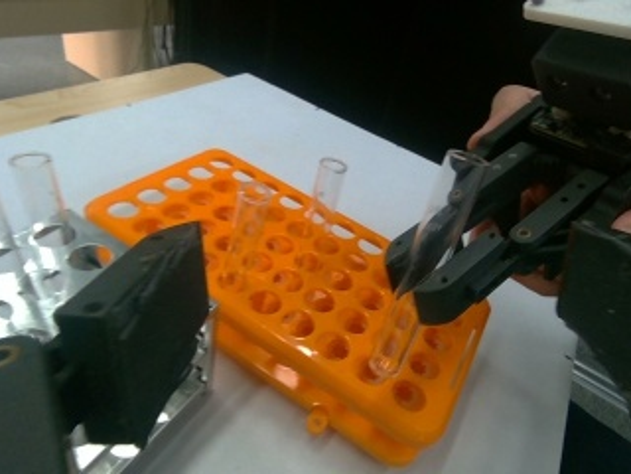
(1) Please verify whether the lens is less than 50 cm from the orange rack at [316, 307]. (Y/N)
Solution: Y
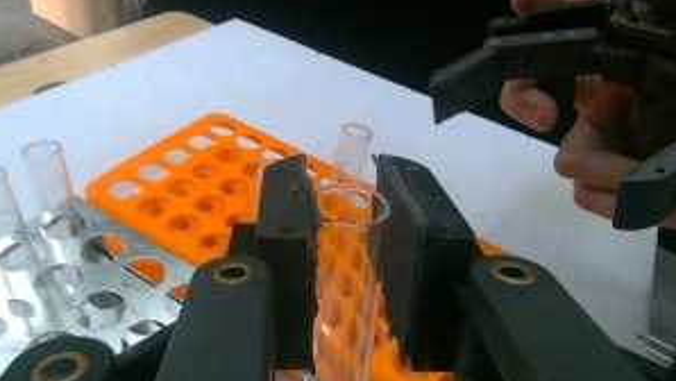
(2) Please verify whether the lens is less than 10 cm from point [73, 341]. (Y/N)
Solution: Y
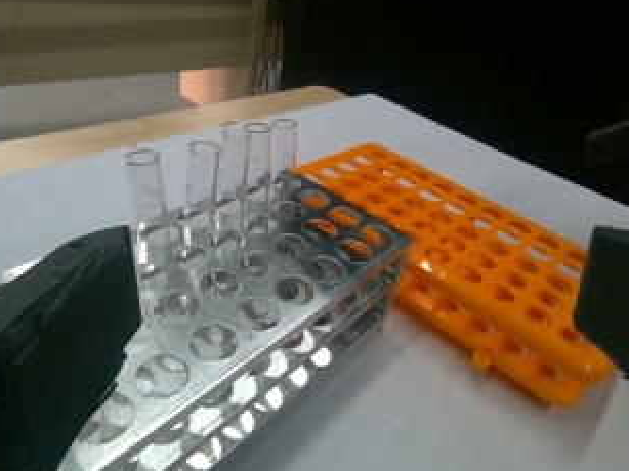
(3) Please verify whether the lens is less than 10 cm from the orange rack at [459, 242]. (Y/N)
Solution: N
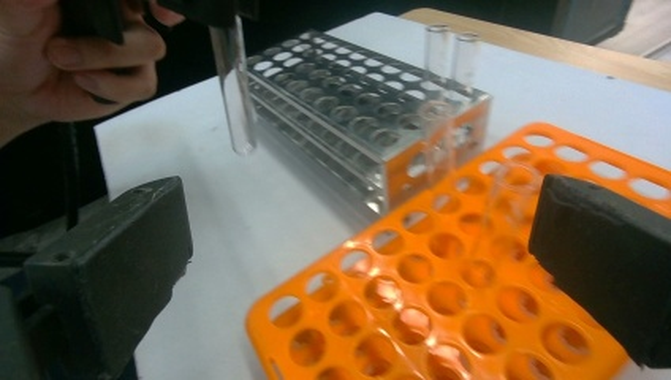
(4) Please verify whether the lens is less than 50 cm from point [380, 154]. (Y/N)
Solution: Y
